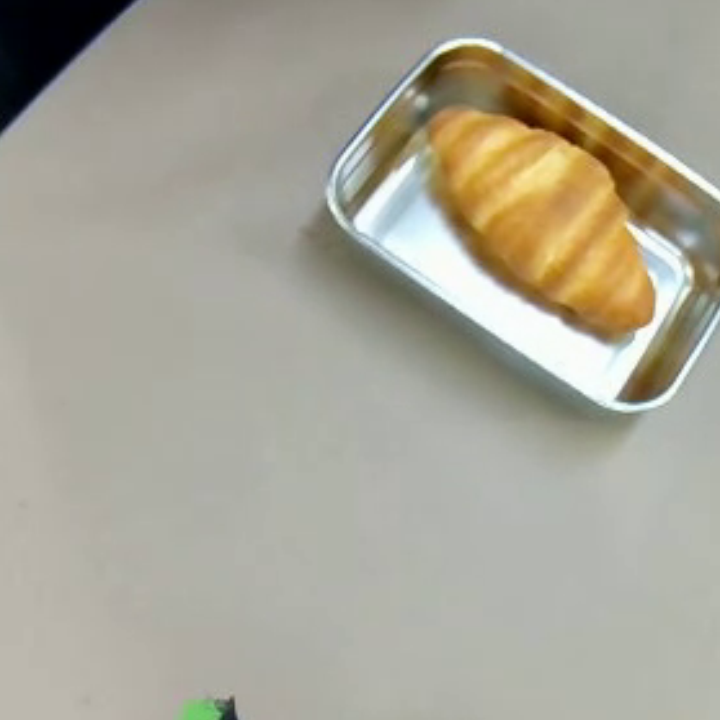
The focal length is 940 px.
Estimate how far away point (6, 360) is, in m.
0.419
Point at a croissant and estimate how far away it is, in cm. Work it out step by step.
Position in the image: (538, 202)
Edges: (432, 119), (655, 303)
Size in pixels = √((655 - 432)² + (303 - 119)²) = 289 px
Actual size ≈ 14.5 cm
Depth = focal length · actual size / size in pixels = 940 · 14.5 / 289 = 47.2 cm
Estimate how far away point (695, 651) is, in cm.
45.0
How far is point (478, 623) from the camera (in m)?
0.435
